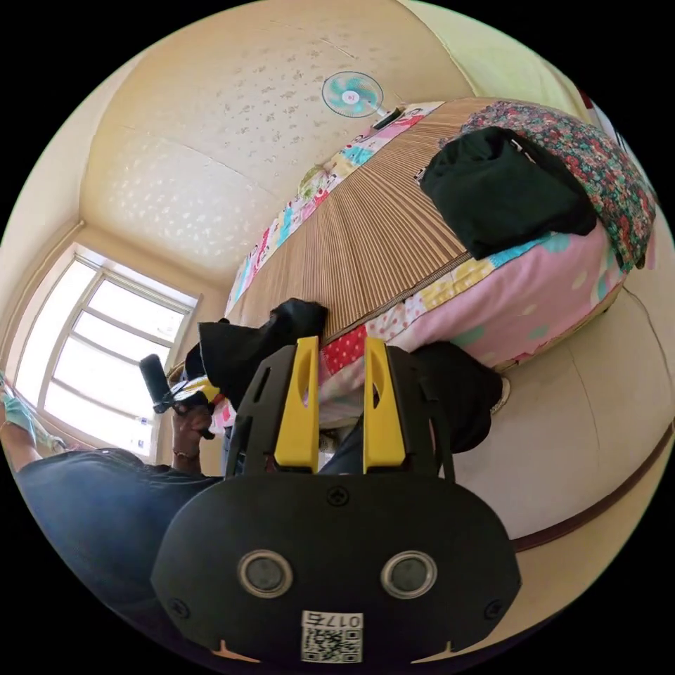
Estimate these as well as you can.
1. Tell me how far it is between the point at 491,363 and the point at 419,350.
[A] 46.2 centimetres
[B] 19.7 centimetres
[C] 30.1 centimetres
C
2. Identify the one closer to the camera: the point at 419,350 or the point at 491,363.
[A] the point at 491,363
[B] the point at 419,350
B
